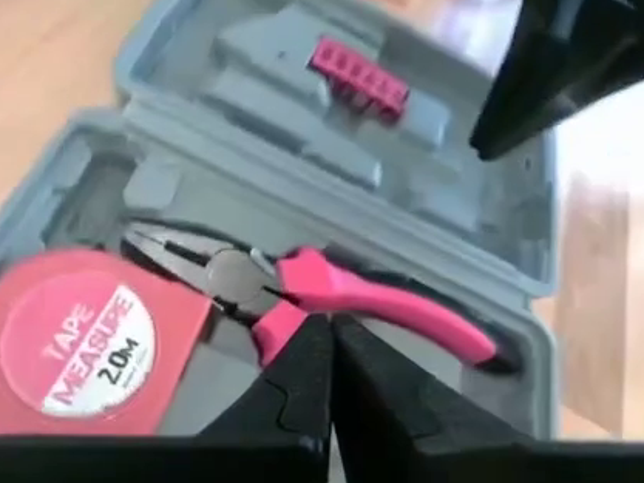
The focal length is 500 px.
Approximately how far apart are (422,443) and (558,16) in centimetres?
18.0

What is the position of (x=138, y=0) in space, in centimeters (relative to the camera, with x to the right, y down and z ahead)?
(-8.4, -11.0, 22.0)

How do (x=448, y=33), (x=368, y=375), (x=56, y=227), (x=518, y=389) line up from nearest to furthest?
(x=368, y=375), (x=56, y=227), (x=518, y=389), (x=448, y=33)

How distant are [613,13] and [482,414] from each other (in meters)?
0.165

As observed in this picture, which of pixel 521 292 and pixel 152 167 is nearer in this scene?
pixel 152 167

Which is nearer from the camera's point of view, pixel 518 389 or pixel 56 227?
pixel 56 227

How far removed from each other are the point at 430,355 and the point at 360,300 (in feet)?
0.142

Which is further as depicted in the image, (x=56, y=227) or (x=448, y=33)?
(x=448, y=33)

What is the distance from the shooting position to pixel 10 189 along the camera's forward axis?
161 millimetres

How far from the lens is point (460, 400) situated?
0.067 m

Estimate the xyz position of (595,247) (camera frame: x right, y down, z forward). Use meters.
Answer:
(0.146, 0.003, 0.285)

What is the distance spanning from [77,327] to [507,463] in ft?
0.381

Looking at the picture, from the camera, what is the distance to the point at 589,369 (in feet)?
0.810

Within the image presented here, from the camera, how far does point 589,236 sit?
0.942 feet

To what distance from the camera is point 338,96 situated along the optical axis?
9.30 inches

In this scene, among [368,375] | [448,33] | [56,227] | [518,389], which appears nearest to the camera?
[368,375]

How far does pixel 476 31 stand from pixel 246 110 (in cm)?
19.4

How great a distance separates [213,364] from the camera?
6.04 inches

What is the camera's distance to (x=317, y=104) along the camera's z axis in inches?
8.77

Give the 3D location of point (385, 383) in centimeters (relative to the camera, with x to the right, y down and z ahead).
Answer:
(0.9, 2.0, 7.0)

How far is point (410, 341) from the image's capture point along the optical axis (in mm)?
200

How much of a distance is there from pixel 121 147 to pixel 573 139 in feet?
0.876

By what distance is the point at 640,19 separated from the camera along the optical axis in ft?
0.559
